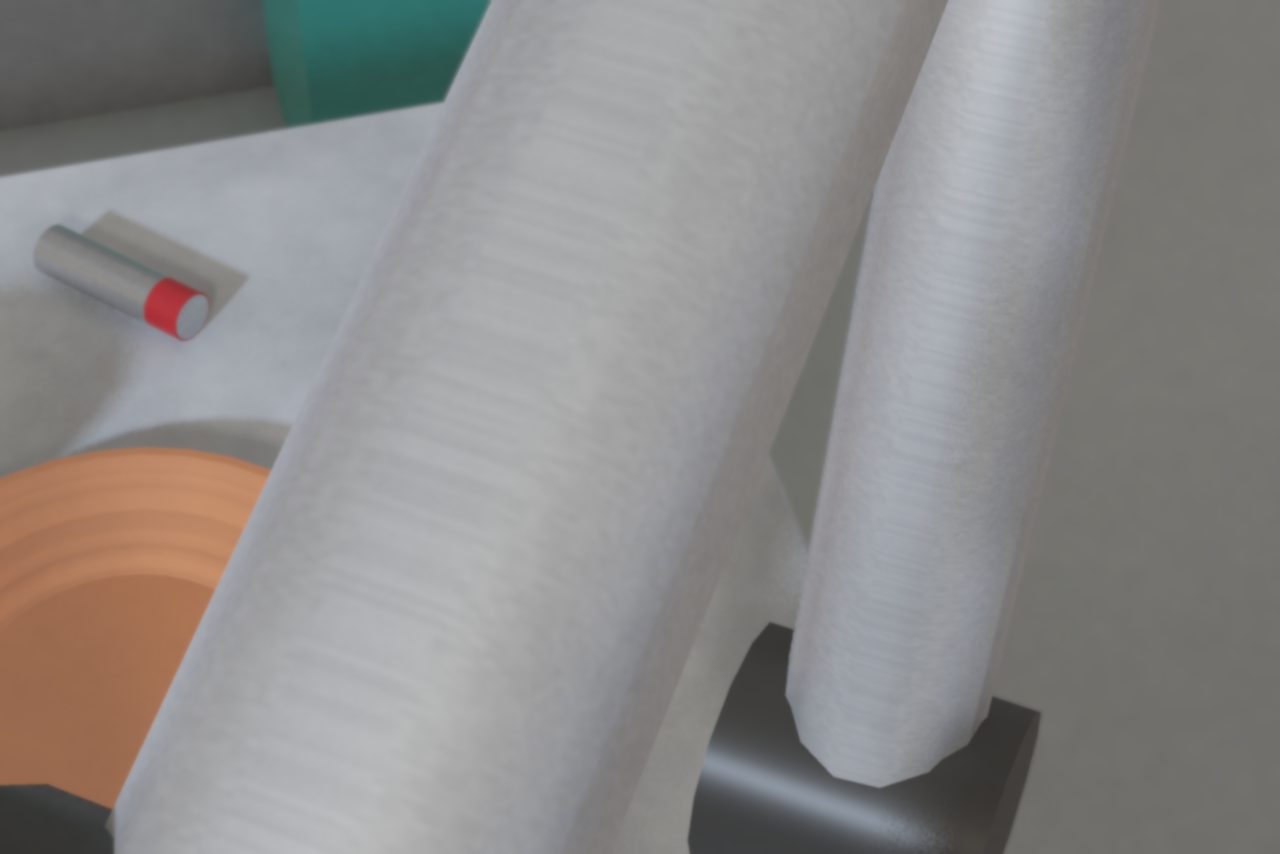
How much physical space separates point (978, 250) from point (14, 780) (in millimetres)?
358

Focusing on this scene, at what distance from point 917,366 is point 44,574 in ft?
1.163

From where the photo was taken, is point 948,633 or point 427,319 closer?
point 427,319

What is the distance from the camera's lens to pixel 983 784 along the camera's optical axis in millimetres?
527

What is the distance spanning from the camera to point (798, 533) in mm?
751

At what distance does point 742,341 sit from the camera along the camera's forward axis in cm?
23.6

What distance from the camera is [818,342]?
2076mm

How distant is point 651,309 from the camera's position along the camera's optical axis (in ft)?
0.755

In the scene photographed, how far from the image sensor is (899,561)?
49.9 cm

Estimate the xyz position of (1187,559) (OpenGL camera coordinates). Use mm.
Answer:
(444, -108, -1904)

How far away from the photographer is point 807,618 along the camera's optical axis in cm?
52.7

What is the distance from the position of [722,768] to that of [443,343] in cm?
32.6

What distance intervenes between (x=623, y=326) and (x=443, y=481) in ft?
0.077

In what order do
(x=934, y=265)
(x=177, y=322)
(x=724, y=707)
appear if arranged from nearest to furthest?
(x=934, y=265) < (x=724, y=707) < (x=177, y=322)

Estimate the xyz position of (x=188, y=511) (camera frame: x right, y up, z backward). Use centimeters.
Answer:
(-14.2, -2.7, -73.8)

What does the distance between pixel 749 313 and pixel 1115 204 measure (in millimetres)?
2025

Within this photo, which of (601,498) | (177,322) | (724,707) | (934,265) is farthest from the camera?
(177,322)

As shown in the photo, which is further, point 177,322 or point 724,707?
point 177,322

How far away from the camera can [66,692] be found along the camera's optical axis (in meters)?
0.701

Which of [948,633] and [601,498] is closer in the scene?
[601,498]

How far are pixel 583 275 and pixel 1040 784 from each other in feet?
5.179

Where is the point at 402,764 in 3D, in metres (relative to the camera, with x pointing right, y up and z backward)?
(-0.022, -0.031, -0.214)

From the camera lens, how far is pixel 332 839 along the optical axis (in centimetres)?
21.1
